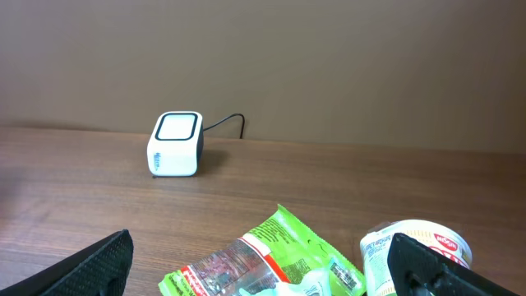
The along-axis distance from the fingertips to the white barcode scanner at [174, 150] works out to 36 cm.
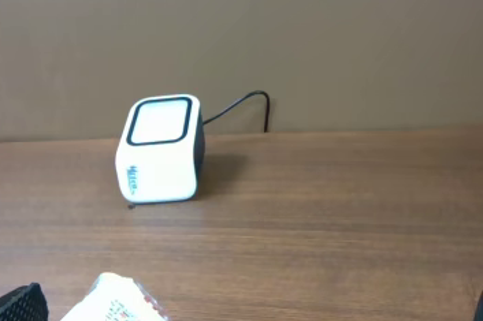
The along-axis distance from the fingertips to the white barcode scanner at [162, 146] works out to 37 cm.
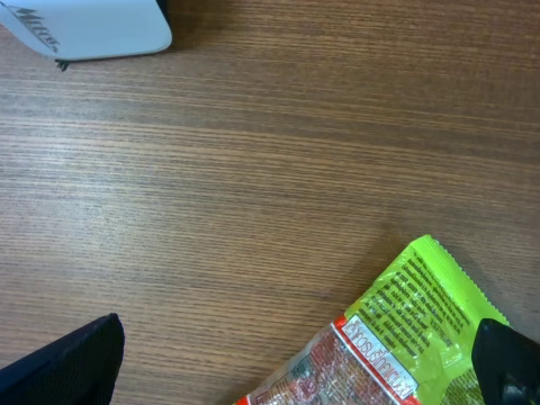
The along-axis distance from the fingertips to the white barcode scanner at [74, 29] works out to 16 cm.
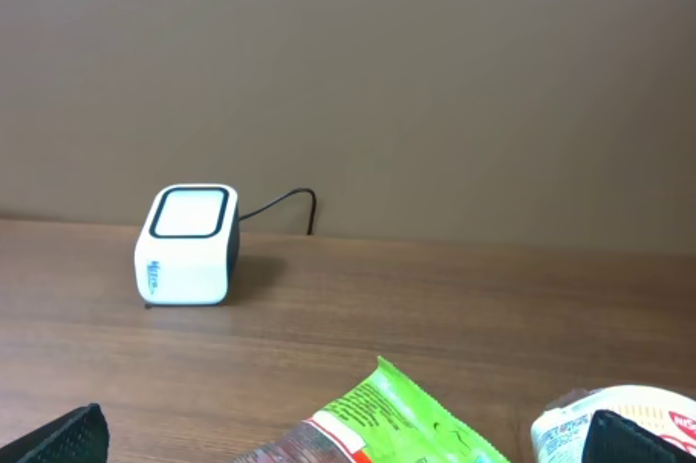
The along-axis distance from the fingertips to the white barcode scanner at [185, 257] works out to 36 cm.
